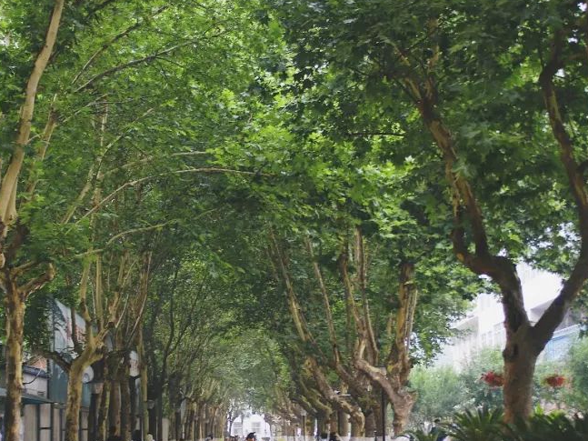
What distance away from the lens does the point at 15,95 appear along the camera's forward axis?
55.3ft

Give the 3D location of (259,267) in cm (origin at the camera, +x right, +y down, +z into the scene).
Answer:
(-111, 151, 3560)

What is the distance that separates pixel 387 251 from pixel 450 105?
928 cm

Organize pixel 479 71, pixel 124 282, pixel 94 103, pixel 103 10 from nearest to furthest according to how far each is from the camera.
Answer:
1. pixel 479 71
2. pixel 103 10
3. pixel 94 103
4. pixel 124 282

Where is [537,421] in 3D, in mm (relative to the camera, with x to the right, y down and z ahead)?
(3222, 2659, 14824)

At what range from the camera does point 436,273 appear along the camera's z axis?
26.8 meters

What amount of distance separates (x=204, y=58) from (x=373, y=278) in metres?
15.0

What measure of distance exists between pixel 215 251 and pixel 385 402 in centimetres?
957

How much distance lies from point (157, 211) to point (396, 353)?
28.8ft

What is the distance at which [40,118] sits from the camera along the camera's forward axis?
1987cm

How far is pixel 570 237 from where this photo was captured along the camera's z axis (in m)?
25.5

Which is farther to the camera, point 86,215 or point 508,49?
point 86,215

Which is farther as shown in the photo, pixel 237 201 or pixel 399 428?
pixel 399 428

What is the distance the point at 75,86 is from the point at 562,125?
983 centimetres

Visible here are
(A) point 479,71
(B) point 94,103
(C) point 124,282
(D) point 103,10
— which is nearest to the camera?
(A) point 479,71

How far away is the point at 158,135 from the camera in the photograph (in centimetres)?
2259

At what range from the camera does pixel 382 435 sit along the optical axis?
36.0 metres

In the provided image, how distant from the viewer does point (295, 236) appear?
29.4 meters

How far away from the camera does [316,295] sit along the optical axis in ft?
123

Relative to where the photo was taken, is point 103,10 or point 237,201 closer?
point 103,10

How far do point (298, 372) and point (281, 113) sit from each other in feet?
126

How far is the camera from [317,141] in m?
20.2

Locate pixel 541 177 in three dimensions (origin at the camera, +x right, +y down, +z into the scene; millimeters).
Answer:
(3661, -633, 16624)
